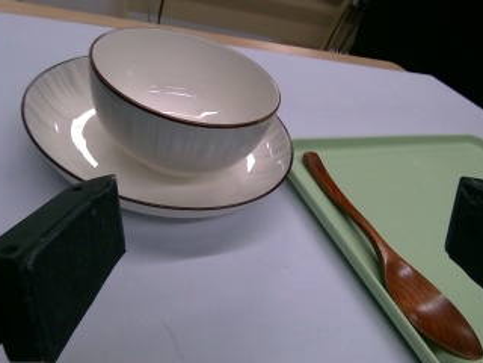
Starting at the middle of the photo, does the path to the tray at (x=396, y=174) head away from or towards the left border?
away from
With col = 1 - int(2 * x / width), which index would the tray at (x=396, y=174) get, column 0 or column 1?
column 0
